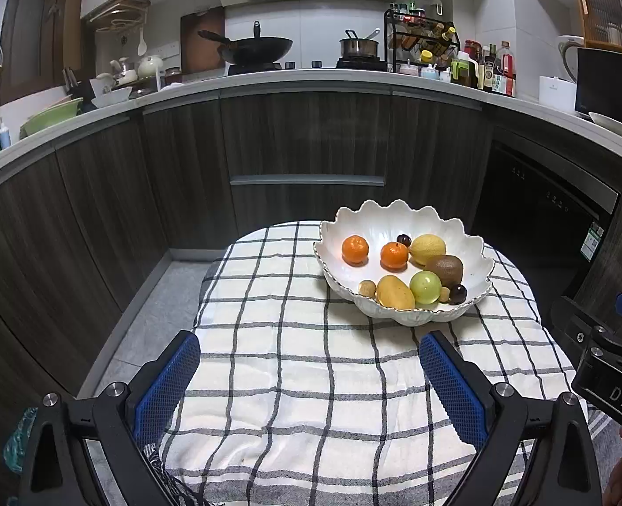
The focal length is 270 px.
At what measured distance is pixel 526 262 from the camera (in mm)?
637

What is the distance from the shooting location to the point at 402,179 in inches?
37.55

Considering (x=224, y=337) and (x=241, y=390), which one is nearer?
(x=241, y=390)

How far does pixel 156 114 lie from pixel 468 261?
3.643 feet

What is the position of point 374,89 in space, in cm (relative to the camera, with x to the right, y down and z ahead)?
(21.3, -54.4, 77.1)

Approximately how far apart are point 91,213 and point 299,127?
0.78 metres

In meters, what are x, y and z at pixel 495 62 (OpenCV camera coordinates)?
(0.728, -0.757, 0.683)

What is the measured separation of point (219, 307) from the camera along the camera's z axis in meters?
0.38

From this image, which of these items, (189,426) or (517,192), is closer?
(189,426)

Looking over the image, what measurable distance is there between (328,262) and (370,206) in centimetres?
16.4

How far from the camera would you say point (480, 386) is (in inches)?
2.63

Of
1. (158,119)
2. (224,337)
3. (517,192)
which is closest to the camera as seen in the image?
(224,337)

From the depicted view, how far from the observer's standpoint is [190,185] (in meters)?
1.01

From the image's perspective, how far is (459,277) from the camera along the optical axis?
14.51 inches

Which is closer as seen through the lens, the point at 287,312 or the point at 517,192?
the point at 287,312

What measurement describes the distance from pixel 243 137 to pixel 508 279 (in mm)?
913

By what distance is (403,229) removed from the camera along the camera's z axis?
506 mm

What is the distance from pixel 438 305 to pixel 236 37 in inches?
60.42

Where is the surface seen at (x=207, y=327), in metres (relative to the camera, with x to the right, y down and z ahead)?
(-0.144, 0.104, 0.351)

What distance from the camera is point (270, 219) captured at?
1.09 m

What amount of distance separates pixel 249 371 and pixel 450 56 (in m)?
1.45

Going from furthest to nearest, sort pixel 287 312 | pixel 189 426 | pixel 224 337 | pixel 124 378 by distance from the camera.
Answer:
pixel 124 378 → pixel 287 312 → pixel 224 337 → pixel 189 426

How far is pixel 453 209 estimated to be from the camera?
1.00 m
